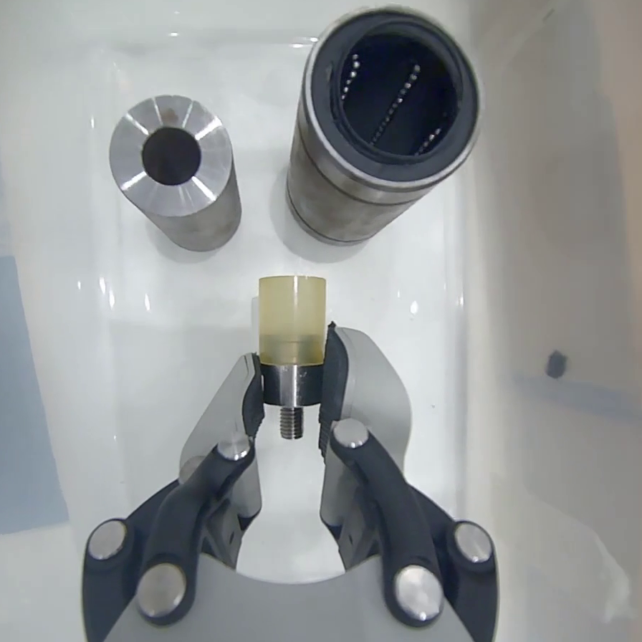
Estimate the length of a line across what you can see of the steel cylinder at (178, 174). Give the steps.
Physical size ≈ 3.7 cm
Endpoints: (143, 212), (224, 126)
Size in pixels = sqrt((224 - 143)^2 + (212 - 126)^2) = 118 px
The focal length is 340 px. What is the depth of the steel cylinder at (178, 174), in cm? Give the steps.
Depth = focal length * physical size / size in pixels = 340 * 3.7 / 118 = 10.7 cm
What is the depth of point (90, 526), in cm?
16.0
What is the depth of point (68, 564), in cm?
16.2
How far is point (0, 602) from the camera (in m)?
0.16
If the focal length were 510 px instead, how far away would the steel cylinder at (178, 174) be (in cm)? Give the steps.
Depth = focal length * physical size / size in pixels = 510 * 3.7 / 118 = 16.0 cm
